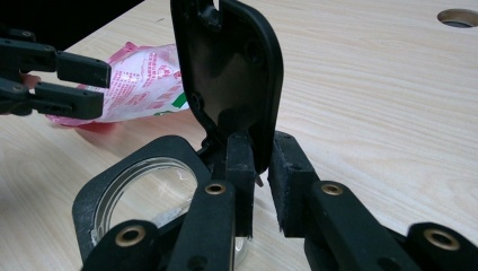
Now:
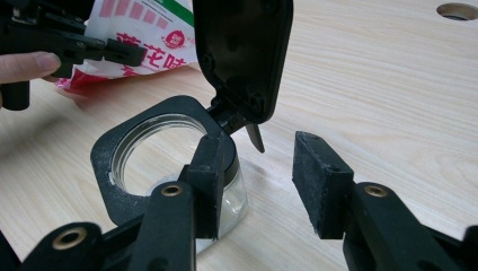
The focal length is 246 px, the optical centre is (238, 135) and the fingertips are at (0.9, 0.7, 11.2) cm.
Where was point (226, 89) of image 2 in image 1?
[216, 129]
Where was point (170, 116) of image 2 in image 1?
[158, 160]
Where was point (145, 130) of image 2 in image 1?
[133, 174]
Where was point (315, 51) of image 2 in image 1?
[312, 66]
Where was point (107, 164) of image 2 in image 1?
[89, 220]
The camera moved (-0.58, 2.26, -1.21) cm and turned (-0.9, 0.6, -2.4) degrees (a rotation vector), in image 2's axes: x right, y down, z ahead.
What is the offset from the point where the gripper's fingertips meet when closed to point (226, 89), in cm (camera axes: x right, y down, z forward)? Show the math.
In image 1: (216, 129)
Lens distortion: small
With the camera's turn undone = (216, 129) rotated by (0.9, -0.6, 2.4) degrees = (214, 124)
Parallax in y = 124 - 89 = 35 px
Pixels from centre = 124 - 135 = -11 px
Depth = (focal length · move down - pixels from centre · move ahead) / parallax = (246 · 2.26 - (-11) · (-1.21)) / 35 = (555.96 - 13.31) / 35 = 542.65 / 35 = 15.5 cm
Right of the camera = (x - centre x) · depth / focal length = (226 - 238) · 15.5 / 246 = -0.8 cm
Down from the camera = (y - centre y) · depth / focal length = (89 - 135) · 15.5 / 246 = -2.9 cm
Offset = (right, down, depth) - fingertips = (-0.8, -2.9, 15.5) - (0.9, 0.7, 11.2) = (-1.7, -3.6, 4.3) cm
Between the fingers? no
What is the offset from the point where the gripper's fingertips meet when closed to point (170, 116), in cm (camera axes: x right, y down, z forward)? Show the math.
In image 1: (158, 160)
Lens distortion: small
With the camera's turn undone = (158, 160) rotated by (0.9, -0.6, 2.4) degrees = (154, 153)
Parallax in y = 153 - 116 = 37 px
Pixels from centre = 153 - 135 = 18 px
Depth = (focal length · move down - pixels from centre · move ahead) / parallax = (246 · 2.26 - 18 · (-1.21)) / 37 = (555.96 - (-21.78)) / 37 = 577.74 / 37 = 15.6 cm
Right of the camera = (x - centre x) · depth / focal length = (170 - 238) · 15.6 / 246 = -4.3 cm
Down from the camera = (y - centre y) · depth / focal length = (116 - 135) · 15.6 / 246 = -1.2 cm
Offset = (right, down, depth) - fingertips = (-4.3, -1.2, 15.6) - (0.9, 0.7, 11.2) = (-5.2, -1.9, 4.4) cm
Between the fingers? no
